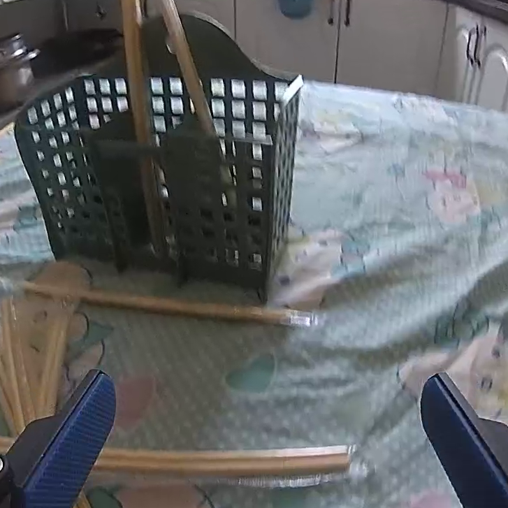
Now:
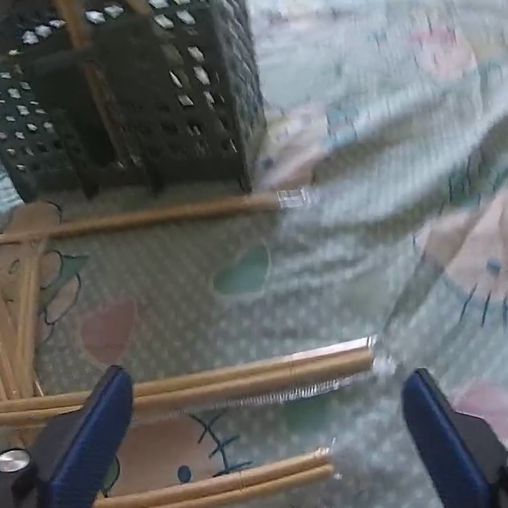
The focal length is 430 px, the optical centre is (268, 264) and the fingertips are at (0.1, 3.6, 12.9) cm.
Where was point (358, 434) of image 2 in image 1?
out of view
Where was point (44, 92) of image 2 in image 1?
[102, 172]
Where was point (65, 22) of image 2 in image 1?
[131, 108]
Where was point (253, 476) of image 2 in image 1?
out of view
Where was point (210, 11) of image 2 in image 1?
[273, 149]
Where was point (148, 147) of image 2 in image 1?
[185, 245]
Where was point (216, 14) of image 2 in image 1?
[277, 153]
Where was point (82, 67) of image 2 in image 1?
[141, 159]
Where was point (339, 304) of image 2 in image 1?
[328, 415]
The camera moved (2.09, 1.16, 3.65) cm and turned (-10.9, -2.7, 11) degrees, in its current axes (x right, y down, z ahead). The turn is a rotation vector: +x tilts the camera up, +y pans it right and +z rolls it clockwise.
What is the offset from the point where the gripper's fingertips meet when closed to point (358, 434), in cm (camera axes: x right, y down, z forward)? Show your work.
Same point in image 1: out of view, so can't triangulate
Depth: about 14.3 cm
Right of the camera: about 3.2 cm
Down from the camera: about 6.1 cm
Offset = (right, down, depth) - fingertips = (3.2, 6.1, 14.3) - (0.1, 3.6, 12.9) = (3.1, 2.5, 1.4) cm
Between the fingers? no
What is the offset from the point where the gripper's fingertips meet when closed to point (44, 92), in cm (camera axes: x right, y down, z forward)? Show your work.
Same point in image 1: (102, 172)
Lens distortion: too large to triangulate
Depth: about 19.9 cm
Right of the camera: about -12.3 cm
Down from the camera: about -9.5 cm
Offset = (right, down, depth) - fingertips = (-12.3, -9.5, 19.9) - (0.1, 3.6, 12.9) = (-12.4, -13.1, 7.0) cm
Between the fingers? no
